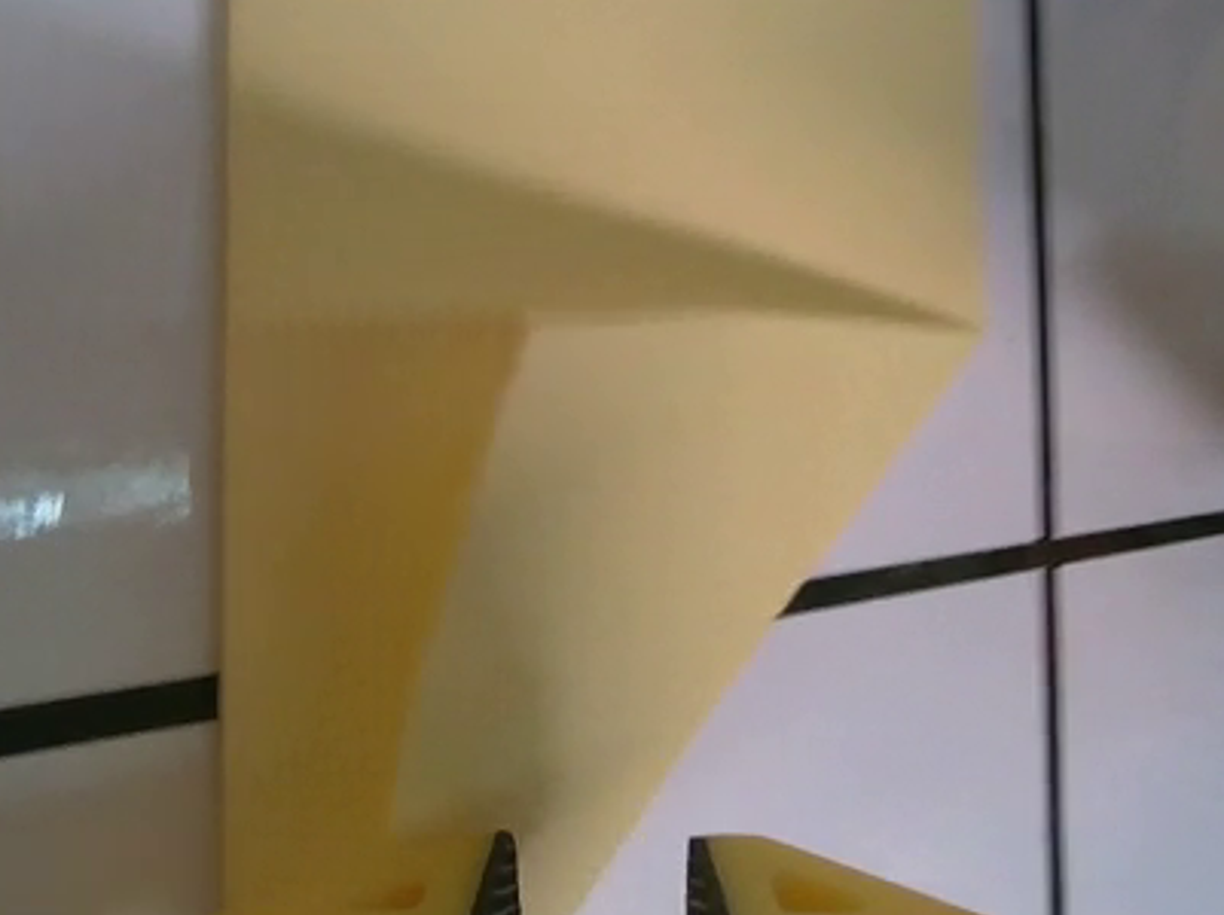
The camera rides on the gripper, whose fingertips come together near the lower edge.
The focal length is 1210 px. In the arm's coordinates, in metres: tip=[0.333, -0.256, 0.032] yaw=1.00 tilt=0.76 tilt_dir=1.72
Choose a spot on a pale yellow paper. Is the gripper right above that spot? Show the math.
Pale yellow paper: at (602, 135)
Spot straight below the gripper: (447, 813)
Gap right in the image ≈ 0.017 m
Gap up in the image ≈ 0.067 m
Image right, in the arm's axes = (cos(yaw), sin(yaw)) = (cos(1.00), sin(1.00)) = (0.540, 0.841)
Image up, in the arm's axes = (-sin(yaw), cos(yaw)) = (-0.841, 0.540)
Move = gap right * image right + gap up * image up = 0.017 * (0.540, 0.841) + 0.067 * (-0.841, 0.540) = (-0.047, 0.050) m
Goal = tip + move = (0.333, -0.256) + (-0.047, 0.050) = (0.286, -0.206) m
Distance to move = sqrt((-0.047)^2 + 0.050^2) = 0.069 m
Lined up (within 0.02 m)? 0.069 >= 0.02, so no
